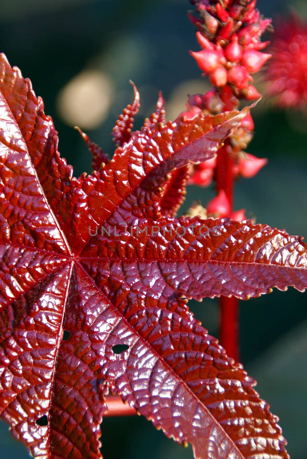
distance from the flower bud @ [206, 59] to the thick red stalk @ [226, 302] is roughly 6.6 inches
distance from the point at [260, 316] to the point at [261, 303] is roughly 0.5 inches
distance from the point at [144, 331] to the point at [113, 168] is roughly 3.4 inches
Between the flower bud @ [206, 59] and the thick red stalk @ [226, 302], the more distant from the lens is the thick red stalk.
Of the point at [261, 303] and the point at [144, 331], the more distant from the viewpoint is the point at [261, 303].
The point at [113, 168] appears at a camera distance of 11.5 inches.
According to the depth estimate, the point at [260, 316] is 20.1 inches from the camera.
